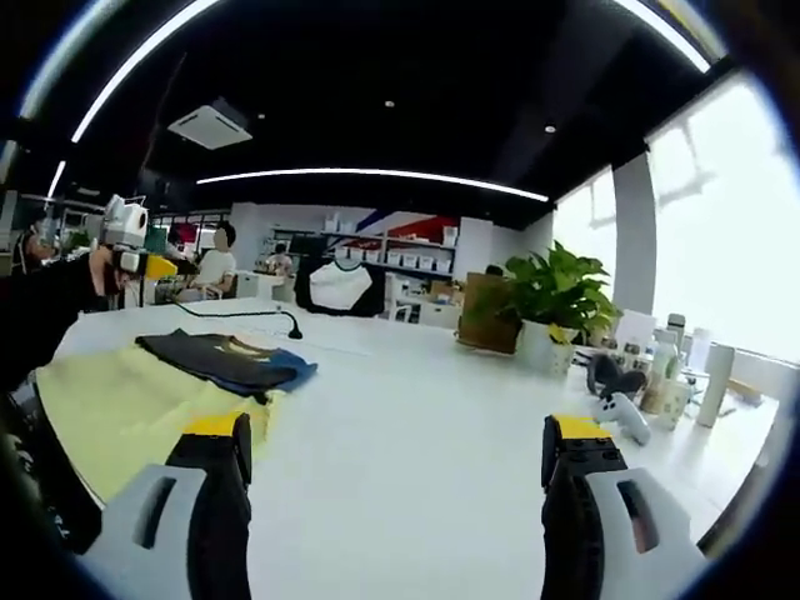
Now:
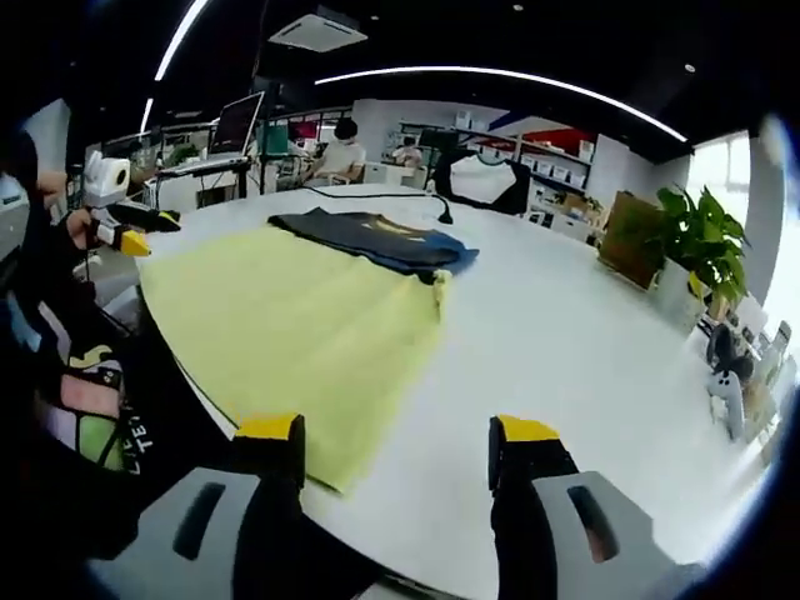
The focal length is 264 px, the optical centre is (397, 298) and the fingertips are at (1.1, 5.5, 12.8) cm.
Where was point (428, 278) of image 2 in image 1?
[262, 399]
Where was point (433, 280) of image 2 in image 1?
[265, 401]
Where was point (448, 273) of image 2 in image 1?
[279, 392]
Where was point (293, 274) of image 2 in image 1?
[150, 398]
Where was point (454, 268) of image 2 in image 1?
[289, 386]
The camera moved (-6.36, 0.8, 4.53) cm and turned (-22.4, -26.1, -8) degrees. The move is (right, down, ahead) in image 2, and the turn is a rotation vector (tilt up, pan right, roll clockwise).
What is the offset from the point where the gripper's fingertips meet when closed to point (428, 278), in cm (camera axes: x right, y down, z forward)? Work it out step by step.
In image 1: (262, 399)
Lens distortion: too large to triangulate
Estimated depth ≈ 30.2 cm
Right of the camera = (x - centre x) * depth / focal length = (428 - 397) * 30.2 / 264 = 3.5 cm
Down from the camera = (y - centre y) * depth / focal length = (278 - 298) * 30.2 / 264 = -2.3 cm
Offset = (right, down, depth) - fingertips = (3.5, -2.3, 30.2) - (1.1, 5.5, 12.8) = (2.4, -7.8, 17.4) cm
Between the fingers? no
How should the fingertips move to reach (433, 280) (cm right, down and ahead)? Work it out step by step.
In image 1: (265, 401)
Lens distortion: too large to triangulate
Estimated depth ≈ 29.8 cm
Right of the camera = (x - centre x) * depth / focal length = (433 - 397) * 29.8 / 264 = 4.1 cm
Down from the camera = (y - centre y) * depth / focal length = (280 - 298) * 29.8 / 264 = -2.0 cm
Offset = (right, down, depth) - fingertips = (4.1, -2.0, 29.8) - (1.1, 5.5, 12.8) = (3.0, -7.5, 17.0) cm
Between the fingers? no
